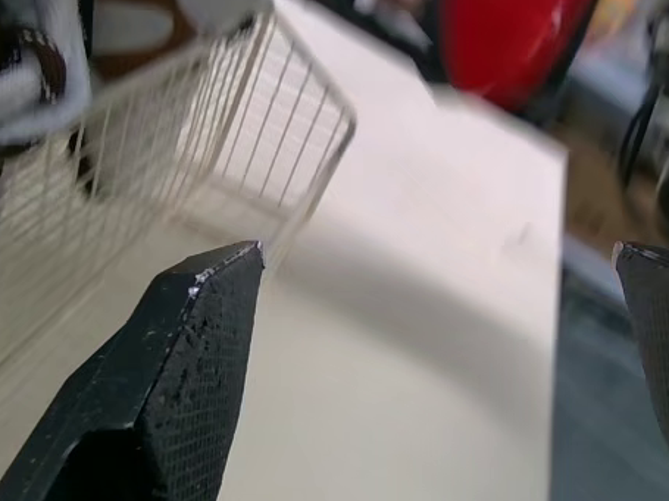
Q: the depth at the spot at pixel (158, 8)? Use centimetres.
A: 20.4 centimetres.
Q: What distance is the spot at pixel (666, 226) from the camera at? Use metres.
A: Looks like 0.331 metres.
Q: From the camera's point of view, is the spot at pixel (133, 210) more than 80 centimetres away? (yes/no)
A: no
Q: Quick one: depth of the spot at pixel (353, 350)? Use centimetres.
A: About 34.6 centimetres from the camera.
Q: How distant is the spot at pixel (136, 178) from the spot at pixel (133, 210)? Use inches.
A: That's roughly 2.5 inches.
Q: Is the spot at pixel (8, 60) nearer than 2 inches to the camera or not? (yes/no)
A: no
